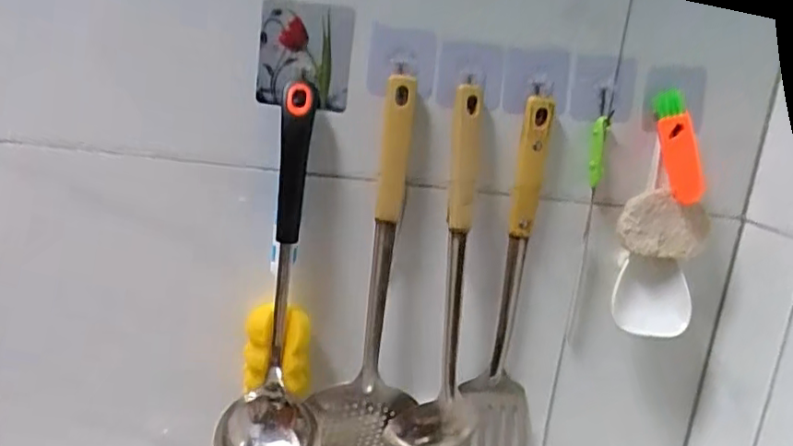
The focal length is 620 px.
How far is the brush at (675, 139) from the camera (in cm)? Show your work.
Edges: (667, 89), (689, 205)
Physical span across the view ≈ 10.1 cm
Span in the image = √((689 - 667)² + (205 - 89)²) = 118 px
Depth = focal length · physical span / span in the image = 620 · 10.1 / 118 = 53.1 cm
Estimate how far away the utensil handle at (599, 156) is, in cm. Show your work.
Edges: (601, 116), (592, 188)
Physical span across the view ≈ 6.5 cm
Span in the image = √((601 - 592)² + (188 - 116)²) = 73 px
Depth = focal length · physical span / span in the image = 620 · 6.5 / 73 = 55.2 cm
